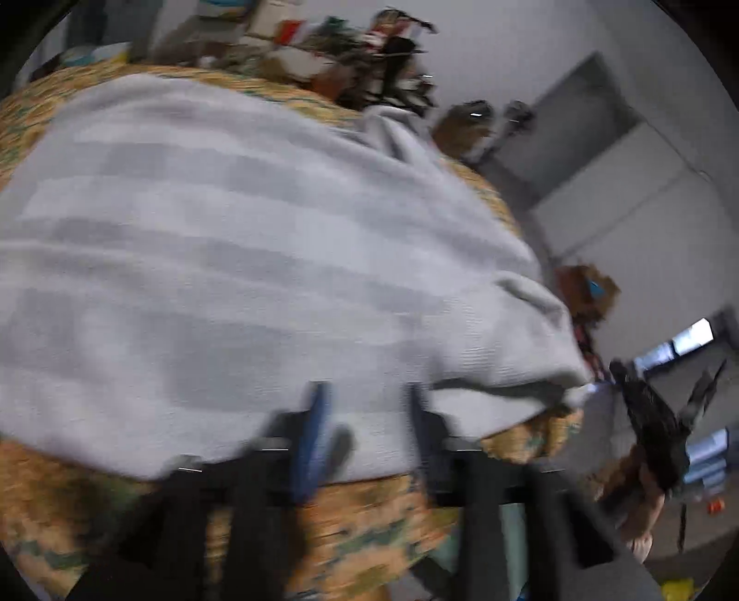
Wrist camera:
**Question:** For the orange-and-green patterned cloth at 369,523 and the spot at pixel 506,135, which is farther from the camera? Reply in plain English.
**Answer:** The spot at pixel 506,135 sits farther back.

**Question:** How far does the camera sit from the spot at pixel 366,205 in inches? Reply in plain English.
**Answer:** Roughly 8.9 inches.

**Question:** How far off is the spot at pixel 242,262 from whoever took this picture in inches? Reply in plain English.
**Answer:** 6.4 inches.

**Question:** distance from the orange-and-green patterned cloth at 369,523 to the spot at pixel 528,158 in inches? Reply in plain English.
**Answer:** Approximately 147.6 inches.

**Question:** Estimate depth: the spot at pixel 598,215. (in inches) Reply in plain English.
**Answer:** I'd say 91.8 inches.

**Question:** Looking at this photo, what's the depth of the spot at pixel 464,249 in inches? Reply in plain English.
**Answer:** The depth is 9.9 inches.

